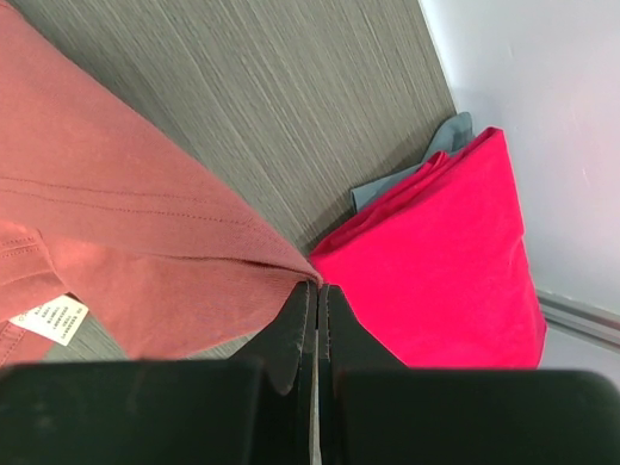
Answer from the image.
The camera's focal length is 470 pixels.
How far is it from the shirt at (88, 188) over to point (521, 100)? (Unit: inches) A rough figure will do. Format: JSON
=> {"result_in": 14}
So how far is point (210, 82) from point (466, 26)? (Unit: inches) A rough figure will do. Format: JSON
=> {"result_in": 9}
Estimate depth: the shirt at (88, 188). (Unit: inches) A rough figure will do. Format: JSON
=> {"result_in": 8}
How far away from the viewer does point (521, 100) sit? (Unit: inches) A rough figure will do. Format: JSON
=> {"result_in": 16}
Work out how far point (518, 6) is from the camera's viewpoint. (Unit: inches) A rough figure will do. Format: JSON
=> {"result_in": 14}
I'm checking: point (210, 82) further than 7 inches from the camera? Format: JSON
=> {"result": true}
